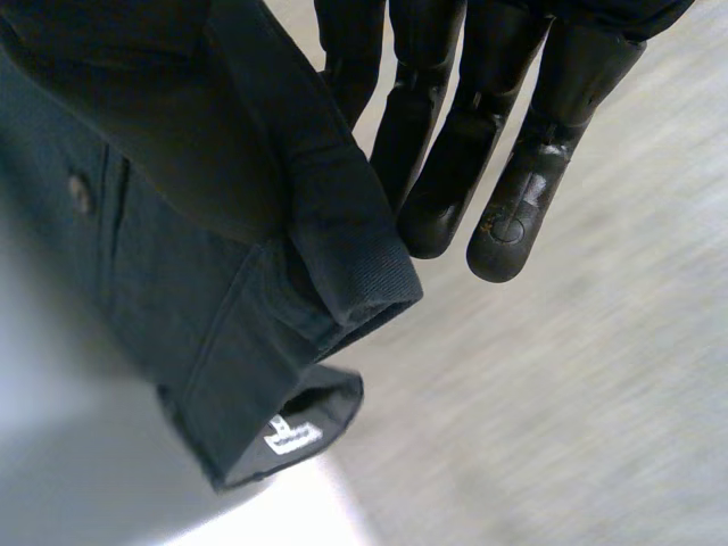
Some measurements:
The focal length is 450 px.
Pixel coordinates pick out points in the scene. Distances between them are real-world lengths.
the spot at pixel (407, 391) → the spot at pixel (498, 297) length: 16 cm
camera-to-spot at pixel (603, 509) distance: 49 cm
camera depth of the spot at pixel (714, 308): 50 cm
estimated depth of the spot at pixel (407, 391): 57 cm
camera depth of the spot at pixel (388, 67): 64 cm
distance from camera to the spot at pixel (381, 506): 55 cm
camera-to-spot at pixel (498, 297) distance: 56 cm
